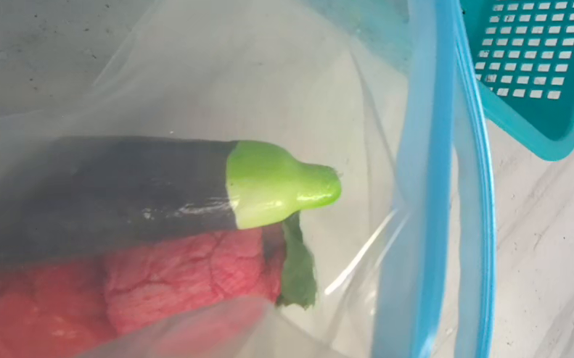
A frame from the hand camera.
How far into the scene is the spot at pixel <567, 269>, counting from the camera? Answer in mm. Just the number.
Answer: 464
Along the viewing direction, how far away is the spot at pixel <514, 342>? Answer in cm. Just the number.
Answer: 43.1
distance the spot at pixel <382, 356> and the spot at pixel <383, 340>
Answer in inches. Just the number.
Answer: 0.1
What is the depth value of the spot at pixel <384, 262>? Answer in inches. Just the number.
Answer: 3.7
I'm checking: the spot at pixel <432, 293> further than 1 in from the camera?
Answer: Yes
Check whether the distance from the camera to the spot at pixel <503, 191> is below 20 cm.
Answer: No
